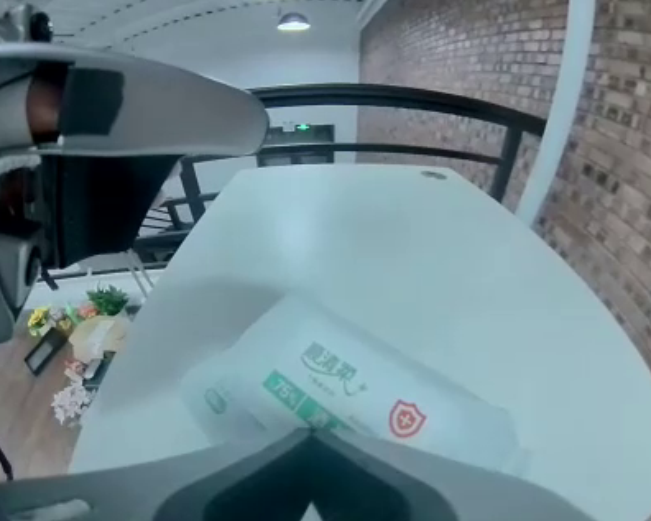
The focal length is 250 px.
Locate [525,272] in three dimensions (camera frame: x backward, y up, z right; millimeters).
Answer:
(-294, -6, 274)

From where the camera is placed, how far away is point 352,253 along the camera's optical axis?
0.320 m

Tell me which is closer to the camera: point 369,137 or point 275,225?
point 275,225

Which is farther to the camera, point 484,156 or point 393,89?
point 484,156

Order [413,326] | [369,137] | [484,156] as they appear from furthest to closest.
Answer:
[369,137]
[484,156]
[413,326]

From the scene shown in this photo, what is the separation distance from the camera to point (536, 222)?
1009 mm

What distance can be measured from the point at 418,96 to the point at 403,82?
2.408 metres

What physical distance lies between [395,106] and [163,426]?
107.9cm

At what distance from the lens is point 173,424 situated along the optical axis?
141 millimetres

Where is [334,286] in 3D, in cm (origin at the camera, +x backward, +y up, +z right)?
(-26.8, -2.8, 1.0)

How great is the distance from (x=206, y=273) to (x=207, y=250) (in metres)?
0.056

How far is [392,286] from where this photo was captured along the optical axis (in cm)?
26.7

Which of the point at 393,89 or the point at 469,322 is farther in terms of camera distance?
the point at 393,89

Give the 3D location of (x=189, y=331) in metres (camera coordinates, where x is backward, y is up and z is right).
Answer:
(-0.217, -0.066, -0.133)

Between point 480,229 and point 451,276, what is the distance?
0.552 ft

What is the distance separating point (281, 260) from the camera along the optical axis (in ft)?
1.016

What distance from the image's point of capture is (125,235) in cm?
12.0

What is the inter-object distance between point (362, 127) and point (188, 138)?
18.478 feet

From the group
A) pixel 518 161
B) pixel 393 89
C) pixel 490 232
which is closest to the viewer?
pixel 490 232

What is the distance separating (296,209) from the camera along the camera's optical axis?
0.434m

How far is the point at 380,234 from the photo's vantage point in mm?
362

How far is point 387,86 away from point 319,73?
5083 mm

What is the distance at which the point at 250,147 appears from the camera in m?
0.098
